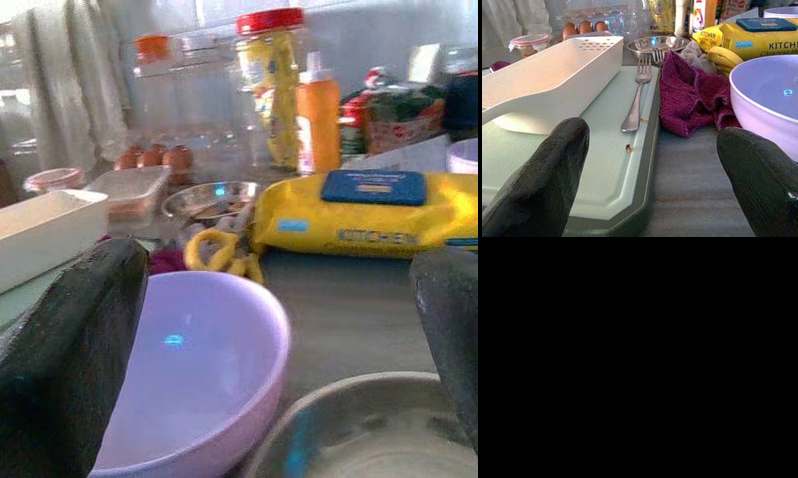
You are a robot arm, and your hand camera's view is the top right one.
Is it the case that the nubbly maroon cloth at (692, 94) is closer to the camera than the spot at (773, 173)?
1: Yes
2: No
2
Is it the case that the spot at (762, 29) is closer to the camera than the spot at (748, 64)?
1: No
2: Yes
1
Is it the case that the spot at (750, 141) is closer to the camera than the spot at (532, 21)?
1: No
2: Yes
2
